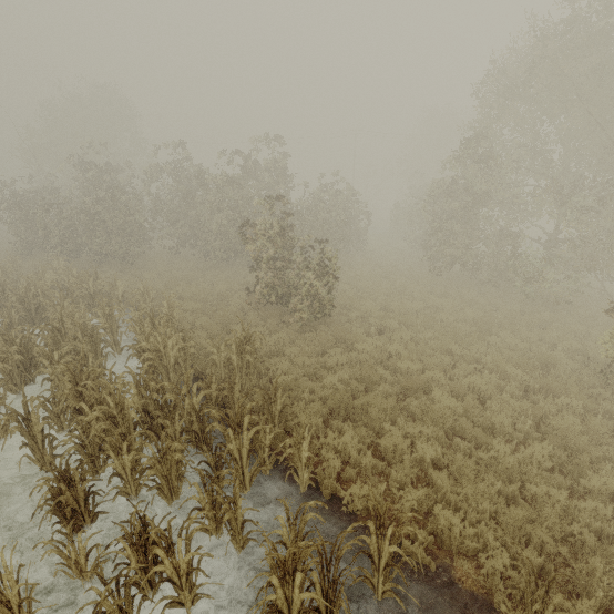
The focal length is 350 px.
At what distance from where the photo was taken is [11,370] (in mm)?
9181

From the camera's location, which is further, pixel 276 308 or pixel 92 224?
pixel 92 224

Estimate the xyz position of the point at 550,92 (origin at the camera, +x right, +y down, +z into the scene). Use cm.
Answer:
(1062, -936, 1472)

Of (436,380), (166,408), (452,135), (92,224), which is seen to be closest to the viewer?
(166,408)

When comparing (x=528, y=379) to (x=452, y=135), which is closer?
(x=528, y=379)

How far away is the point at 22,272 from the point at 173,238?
799cm

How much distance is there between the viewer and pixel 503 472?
20.7 ft

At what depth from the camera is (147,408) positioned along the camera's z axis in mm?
7176

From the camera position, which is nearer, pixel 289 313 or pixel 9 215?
pixel 289 313

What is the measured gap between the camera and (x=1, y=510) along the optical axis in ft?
21.3

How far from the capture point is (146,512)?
6.22 m

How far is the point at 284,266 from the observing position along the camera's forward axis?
13332 millimetres

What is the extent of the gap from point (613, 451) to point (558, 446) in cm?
93

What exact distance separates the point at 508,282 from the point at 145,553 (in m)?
18.3

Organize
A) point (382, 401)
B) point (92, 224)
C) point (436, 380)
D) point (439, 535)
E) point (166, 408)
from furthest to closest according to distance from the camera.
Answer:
point (92, 224) → point (436, 380) → point (382, 401) → point (166, 408) → point (439, 535)

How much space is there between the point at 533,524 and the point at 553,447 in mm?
2490

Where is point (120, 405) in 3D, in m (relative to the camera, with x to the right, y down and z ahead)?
(-3.28, 1.72, 6.47)

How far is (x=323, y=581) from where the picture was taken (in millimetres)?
3864

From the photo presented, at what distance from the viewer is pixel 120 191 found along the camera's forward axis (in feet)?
67.5

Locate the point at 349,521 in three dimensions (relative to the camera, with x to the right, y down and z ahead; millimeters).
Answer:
(700, 3441, 5798)

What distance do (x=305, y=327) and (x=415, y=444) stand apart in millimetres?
6298

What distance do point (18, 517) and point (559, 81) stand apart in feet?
65.2
